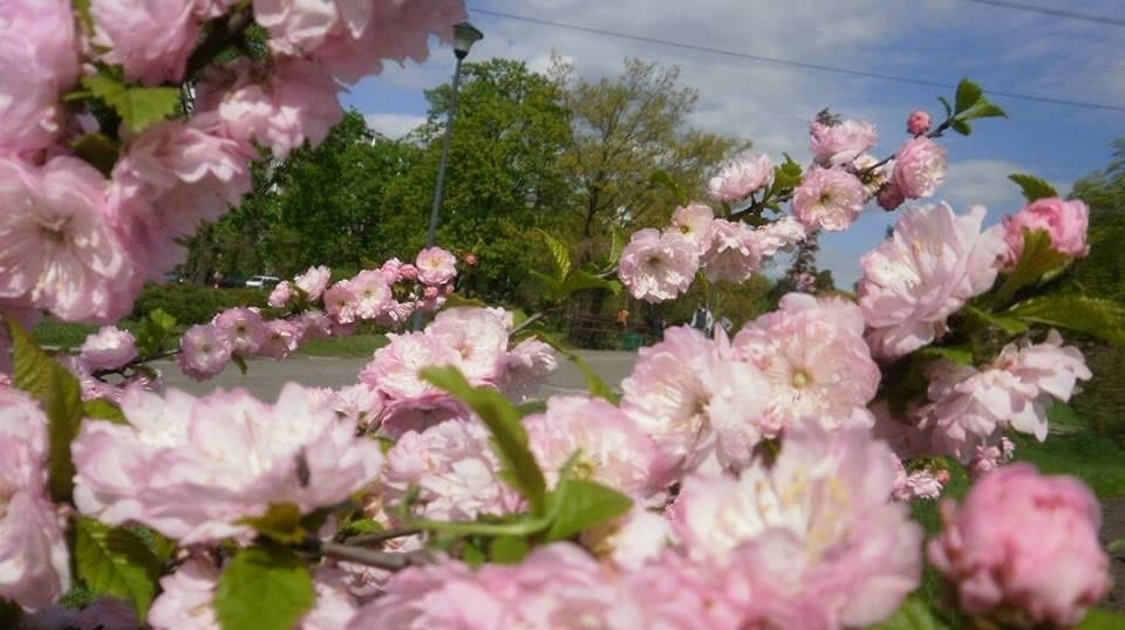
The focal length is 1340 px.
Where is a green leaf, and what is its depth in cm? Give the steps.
Location: (53, 404)
Opposite edges: (18, 324), (69, 498)
Size in the image = sqrt((69 - 18)**2 + (498 - 324)**2) = 181 px
True size ~ 2.4 cm
Distance from the camera = focal length * true size / size in the image = 1340 * 2.4 / 181 = 17.8 cm
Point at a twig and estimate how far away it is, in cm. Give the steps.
Location: (372, 556)
Opposite edges: (319, 549), (424, 561)
Size in the image = sqrt((424 - 319)**2 + (561 - 549)**2) = 106 px
True size ~ 1.4 cm
Distance from the camera = focal length * true size / size in the image = 1340 * 1.4 / 106 = 17.7 cm
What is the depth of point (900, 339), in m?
0.19
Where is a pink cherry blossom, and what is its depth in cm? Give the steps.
Location: (217, 460)
Opposite edges: (79, 470), (379, 449)
Size in the image = sqrt((379 - 79)**2 + (470 - 449)**2) = 301 px
True size ~ 4.0 cm
Distance from the camera = focal length * true size / size in the image = 1340 * 4.0 / 301 = 17.8 cm
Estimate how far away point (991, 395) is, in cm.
18.6
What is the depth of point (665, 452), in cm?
18.3
